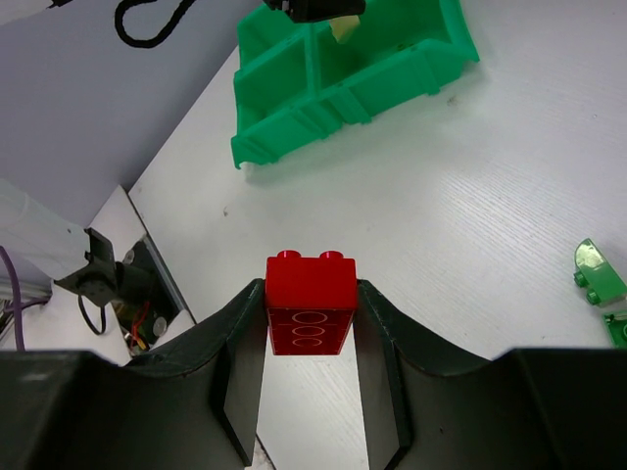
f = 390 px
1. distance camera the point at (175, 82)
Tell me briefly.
Estimated at 29.8 inches.
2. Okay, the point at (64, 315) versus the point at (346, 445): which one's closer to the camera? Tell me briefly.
The point at (346, 445) is the nearer one.
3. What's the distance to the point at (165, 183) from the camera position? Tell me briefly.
The point at (165, 183) sits about 28.7 inches away.
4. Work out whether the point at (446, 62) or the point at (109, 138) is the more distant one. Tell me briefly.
the point at (109, 138)
